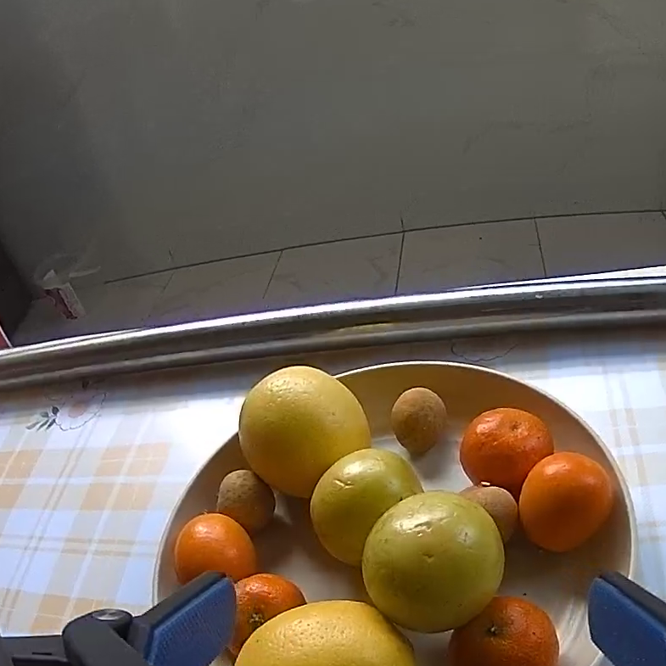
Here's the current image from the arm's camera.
**Question:** Could you estimate how far the small brown round fruit at (420, 413) is from the camera? [mm]
**Answer:** The small brown round fruit at (420, 413) sits about 287 millimeters away.

**Question:** Planning a pinch grasp on the small brown round fruit at (420, 413): how wide is it? [mm]
**Answer:** Around 27 millimeters, I'd say.

